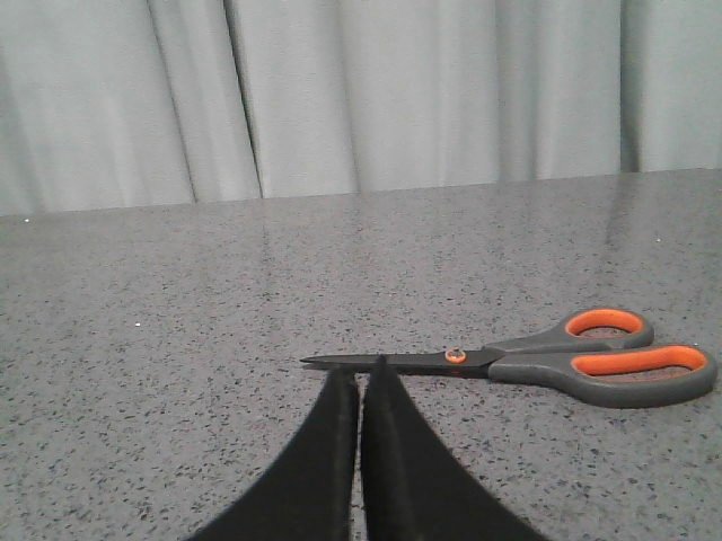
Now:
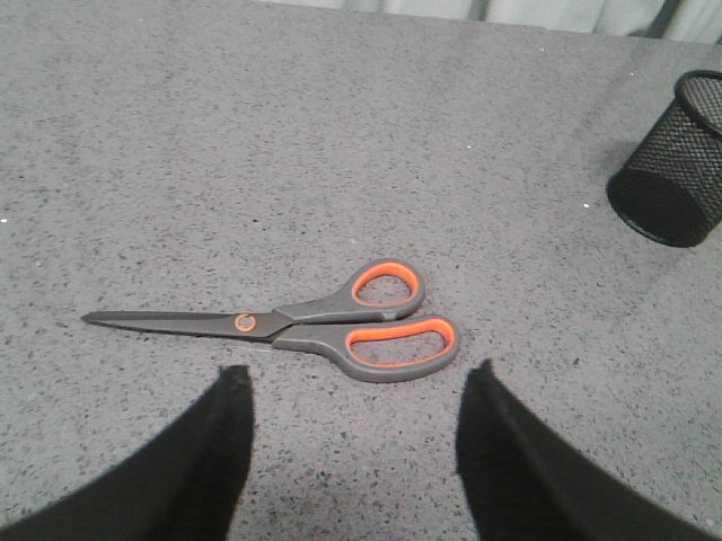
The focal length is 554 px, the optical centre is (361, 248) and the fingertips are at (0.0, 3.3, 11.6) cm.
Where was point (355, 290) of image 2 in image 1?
[569, 328]
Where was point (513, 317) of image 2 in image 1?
out of view
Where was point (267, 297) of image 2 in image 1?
[473, 346]
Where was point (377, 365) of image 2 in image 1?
[618, 381]
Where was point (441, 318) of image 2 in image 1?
[684, 347]
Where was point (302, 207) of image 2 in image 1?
[494, 288]
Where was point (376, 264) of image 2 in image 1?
[588, 310]
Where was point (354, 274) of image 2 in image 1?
[565, 319]
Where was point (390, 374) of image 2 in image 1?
[638, 392]
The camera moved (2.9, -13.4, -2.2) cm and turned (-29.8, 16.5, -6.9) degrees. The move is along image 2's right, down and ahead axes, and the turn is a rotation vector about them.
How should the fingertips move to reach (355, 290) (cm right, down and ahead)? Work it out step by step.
Match in image 1: (569, 328)
Lens distortion: small
Without the rotation = (569, 328) rotated by (29.8, -16.5, 6.9) degrees = (411, 47)
Disparity in y = 47 - 290 = -243 px
Pixels from centre = 47 - 248 = -201 px
Depth = (focal length * move down - pixels from centre * move ahead) / disparity = (554 * (-13.4) - (-201) * (-2.2)) / (-243) = (-7423.6 - 442.2) / (-243) = -7865.8 / (-243) = 32.4 cm
Right of the camera = (x - centre x) * depth / focal length = (355 - 361) * 32.4 / 554 = -0.4 cm
Down from the camera = (y - centre y) * depth / focal length = (290 - 248) * 32.4 / 554 = 2.5 cm
Offset = (right, down, depth) - fingertips = (-0.4, 2.5, 32.4) - (0.0, 3.3, 11.6) = (-0.4, -0.8, 20.8) cm
Between the fingers? no
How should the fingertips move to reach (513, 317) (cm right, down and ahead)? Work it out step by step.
Match in image 1: out of view, so can't triangulate
Estimated depth ≈ 34.8 cm
Right of the camera = (x - centre x) * depth / focal length = (513 - 361) * 34.8 / 554 = 9.5 cm
Down from the camera = (y - centre y) * depth / focal length = (317 - 248) * 34.8 / 554 = 4.3 cm
Offset = (right, down, depth) - fingertips = (9.5, 4.3, 34.8) - (0.0, 3.3, 11.6) = (9.5, 1.0, 23.2) cm
Between the fingers? no
